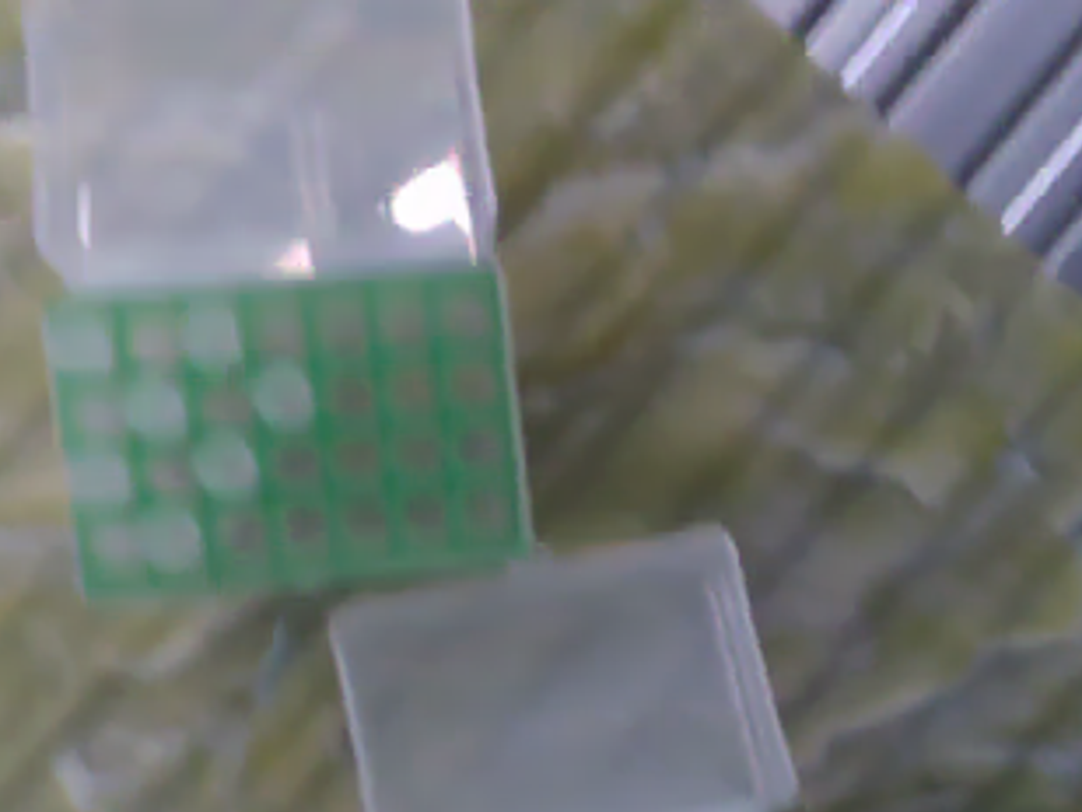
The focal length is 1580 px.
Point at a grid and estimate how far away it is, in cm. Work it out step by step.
Position in the image: (285, 414)
Opposite edges: (66, 454), (516, 418)
Span in pixels = √((516 − 66)² + (454 − 418)²) = 451 px
Physical span ≈ 12.0 cm
Depth = focal length × physical span ÷ span in pixels = 1580 × 12.0 ÷ 451 = 42.0 cm
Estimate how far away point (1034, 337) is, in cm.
58.3
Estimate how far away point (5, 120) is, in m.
0.544
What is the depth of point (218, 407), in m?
0.423
